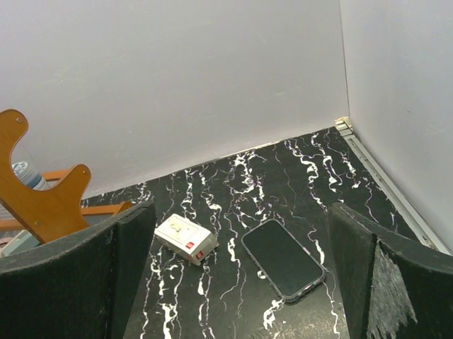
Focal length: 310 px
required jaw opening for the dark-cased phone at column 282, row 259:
74 mm
